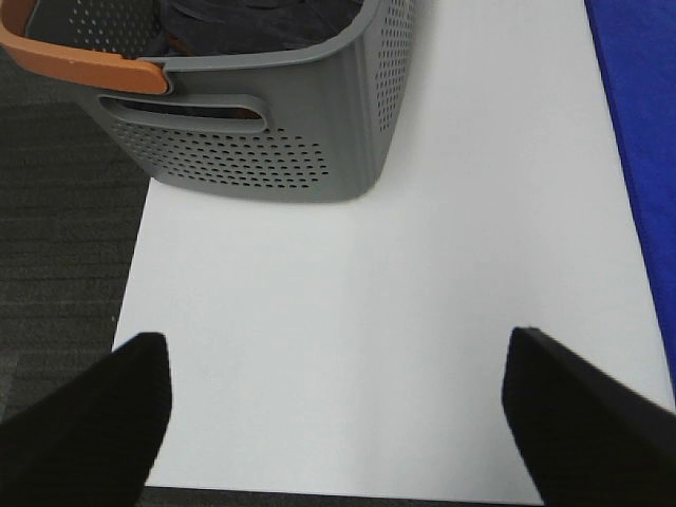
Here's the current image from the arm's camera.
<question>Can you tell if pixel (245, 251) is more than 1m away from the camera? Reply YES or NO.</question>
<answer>NO</answer>
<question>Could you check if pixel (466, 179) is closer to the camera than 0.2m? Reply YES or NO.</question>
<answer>NO</answer>
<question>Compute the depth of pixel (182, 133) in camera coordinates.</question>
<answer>Maybe 0.384m.</answer>
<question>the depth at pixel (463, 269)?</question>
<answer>About 0.424m from the camera.</answer>
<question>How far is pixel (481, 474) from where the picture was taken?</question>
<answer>Pixel (481, 474) sits about 0.357m away.</answer>
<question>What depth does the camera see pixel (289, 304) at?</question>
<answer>I'd estimate 0.433m.</answer>
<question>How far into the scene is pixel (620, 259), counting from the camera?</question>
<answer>I'd say 0.409m.</answer>
